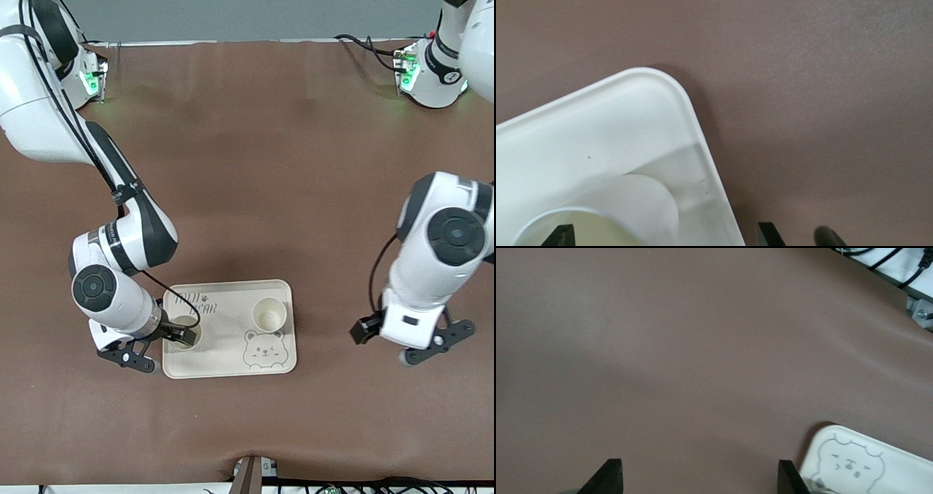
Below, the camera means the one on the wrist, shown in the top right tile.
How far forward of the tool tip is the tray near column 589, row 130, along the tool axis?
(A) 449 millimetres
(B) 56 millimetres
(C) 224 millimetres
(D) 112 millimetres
(B)
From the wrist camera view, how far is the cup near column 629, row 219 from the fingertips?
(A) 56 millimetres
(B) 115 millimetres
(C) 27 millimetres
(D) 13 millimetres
(C)
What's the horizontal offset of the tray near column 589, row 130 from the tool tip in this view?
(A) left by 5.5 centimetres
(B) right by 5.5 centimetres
(A)
